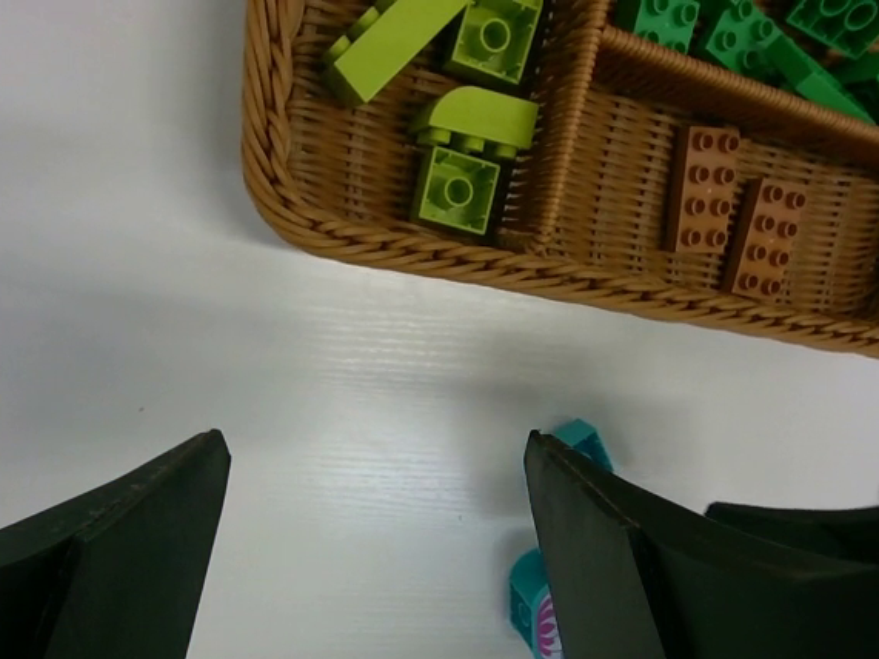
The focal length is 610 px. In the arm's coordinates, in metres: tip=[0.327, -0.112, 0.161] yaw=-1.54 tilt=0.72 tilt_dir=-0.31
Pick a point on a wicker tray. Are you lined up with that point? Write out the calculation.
Wicker tray: pixel (574, 237)
Spot straight below the gripper: (297, 346)
Gap right in the image ≈ 0.144 m
Gap up in the image ≈ 0.051 m
Image right, in the arm's axes = (cos(yaw), sin(yaw)) = (cos(-1.54), sin(-1.54)) = (0.031, -1.000)
Image up, in the arm's axes = (-sin(yaw), cos(yaw)) = (1.000, 0.031)
Move = gap right × image right + gap up × image up = 0.144 × (0.031, -1.000) + 0.051 × (1.000, 0.031) = (0.055, -0.142) m
Goal = tip + move = (0.327, -0.112) + (0.055, -0.142) = (0.382, -0.254) m
Distance to move = √(0.055² + (-0.142)²) = 0.152 m
Lined up (within 0.02 m)? 0.152 ≥ 0.02, so no
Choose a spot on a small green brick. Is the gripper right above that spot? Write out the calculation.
Small green brick: pixel (454, 185)
Spot straight below the gripper: (297, 346)
Gap right in the image ≈ 0.071 m
Gap up in the image ≈ 0.075 m
Image right, in the arm's axes = (cos(yaw), sin(yaw)) = (cos(-1.54), sin(-1.54)) = (0.031, -1.000)
Image up, in the arm's axes = (-sin(yaw), cos(yaw)) = (1.000, 0.031)
Move = gap right × image right + gap up × image up = 0.071 × (0.031, -1.000) + 0.075 × (1.000, 0.031) = (0.077, -0.069) m
Goal = tip + move = (0.327, -0.112) + (0.077, -0.069) = (0.404, -0.181) m
Distance to move = √(0.077² + (-0.069)²) = 0.103 m
Lined up (within 0.02 m)? 0.103 ≥ 0.02, so no
